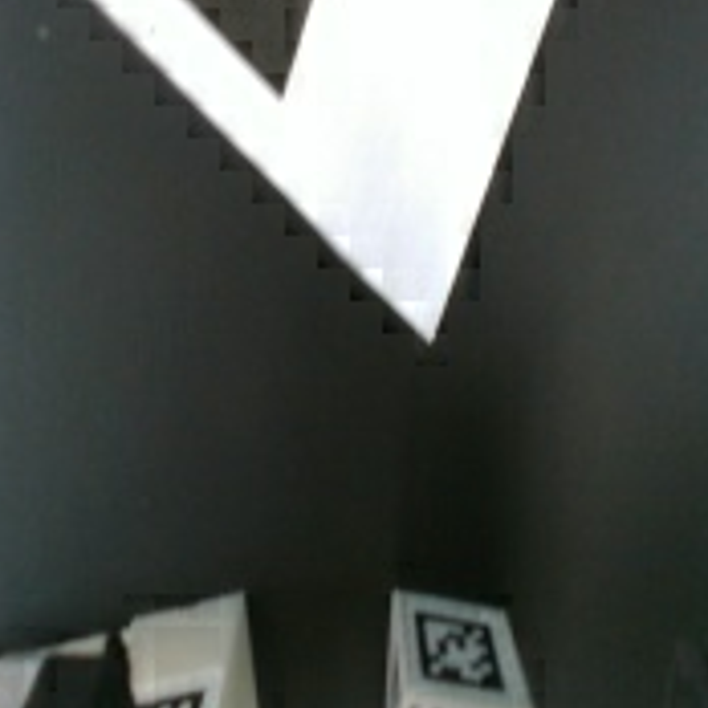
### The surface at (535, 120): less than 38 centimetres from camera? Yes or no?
Yes

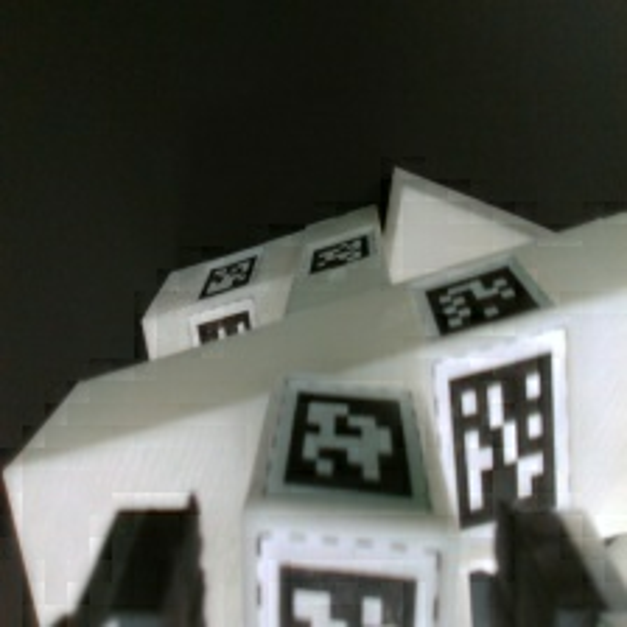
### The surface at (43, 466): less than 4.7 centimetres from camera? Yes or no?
No

